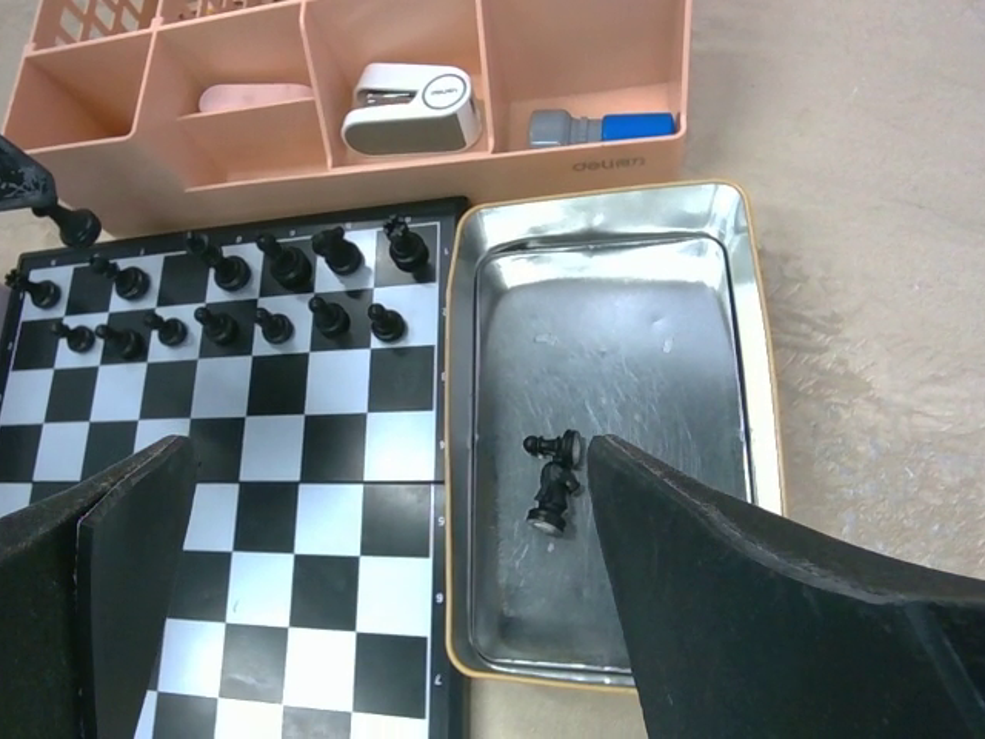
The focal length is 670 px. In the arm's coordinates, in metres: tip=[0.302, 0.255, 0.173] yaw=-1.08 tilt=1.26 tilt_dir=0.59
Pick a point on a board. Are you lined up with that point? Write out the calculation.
Board: at (305, 655)
Spot straight below the gripper: (507, 533)
Gap right in the picture ≈ -0.089 m
Gap up in the picture ≈ -0.049 m
Picture right, in the arm's axes = (cos(yaw), sin(yaw)) = (cos(-1.08), sin(-1.08)) = (0.471, -0.882)
Picture up, in the arm's axes = (-sin(yaw), cos(yaw)) = (0.882, 0.471)
Move = gap right × picture right + gap up × picture up = -0.089 × (0.471, -0.882) + (-0.049) × (0.882, 0.471) = (-0.085, 0.055) m
Target = tip + move = (0.302, 0.255) + (-0.085, 0.055) = (0.217, 0.310) m
Distance to move = √((-0.085)² + 0.055²) = 0.101 m
Lined up (within 0.02 m)? 0.101 ≥ 0.02, so no
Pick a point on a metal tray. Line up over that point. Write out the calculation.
Metal tray: at (608, 342)
Spot straight below the gripper: (507, 533)
Gap right in the picture ≈ 0.051 m
Gap up in the picture ≈ 0.082 m
Picture right, in the arm's axes = (cos(yaw), sin(yaw)) = (cos(-1.08), sin(-1.08)) = (0.471, -0.882)
Picture up, in the arm's axes = (-sin(yaw), cos(yaw)) = (0.882, 0.471)
Move = gap right × picture right + gap up × picture up = 0.051 × (0.471, -0.882) + 0.082 × (0.882, 0.471) = (0.096, -0.006) m
Target = tip + move = (0.302, 0.255) + (0.096, -0.006) = (0.398, 0.249) m
Distance to move = √(0.096² + (-0.006)²) = 0.096 m
Lined up already (within 0.02 m)? 0.096 ≥ 0.02, so no
